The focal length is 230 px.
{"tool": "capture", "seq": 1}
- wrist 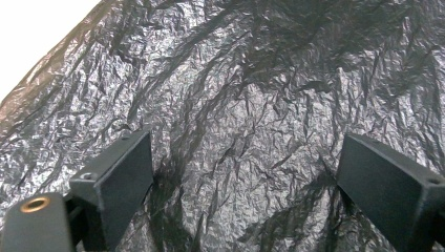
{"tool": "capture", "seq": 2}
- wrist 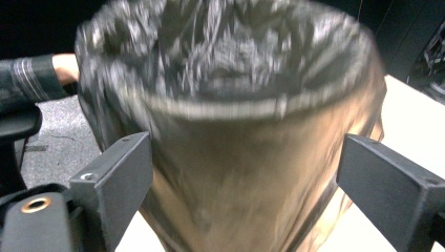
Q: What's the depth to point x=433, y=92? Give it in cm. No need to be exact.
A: It's 165 centimeters away.
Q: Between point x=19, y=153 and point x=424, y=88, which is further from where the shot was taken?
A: Point x=424, y=88, it's more distant.
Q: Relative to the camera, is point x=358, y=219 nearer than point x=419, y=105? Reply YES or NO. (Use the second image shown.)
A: YES.
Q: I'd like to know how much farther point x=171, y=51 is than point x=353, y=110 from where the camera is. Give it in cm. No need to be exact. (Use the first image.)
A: Approximately 2 centimeters.
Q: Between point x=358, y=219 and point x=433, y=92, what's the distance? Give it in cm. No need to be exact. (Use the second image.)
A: Around 198 centimeters.
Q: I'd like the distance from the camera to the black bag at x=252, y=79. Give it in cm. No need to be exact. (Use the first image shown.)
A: 15 centimeters.
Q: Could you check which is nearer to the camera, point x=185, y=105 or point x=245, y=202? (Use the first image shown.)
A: That would be point x=245, y=202.
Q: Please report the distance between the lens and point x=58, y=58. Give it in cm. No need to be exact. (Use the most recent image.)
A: It's roughly 36 centimeters from the lens.
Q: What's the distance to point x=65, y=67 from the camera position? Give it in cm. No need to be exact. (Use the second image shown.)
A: Approximately 36 centimeters.
